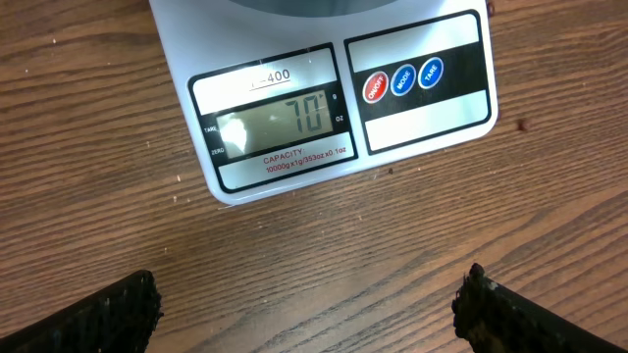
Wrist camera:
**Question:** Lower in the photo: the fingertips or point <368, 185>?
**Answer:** The fingertips

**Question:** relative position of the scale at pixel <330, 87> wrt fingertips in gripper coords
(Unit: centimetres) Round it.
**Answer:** Right 1 centimeter, up 4 centimeters, forward 8 centimeters

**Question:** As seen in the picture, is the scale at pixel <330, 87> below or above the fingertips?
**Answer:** Above

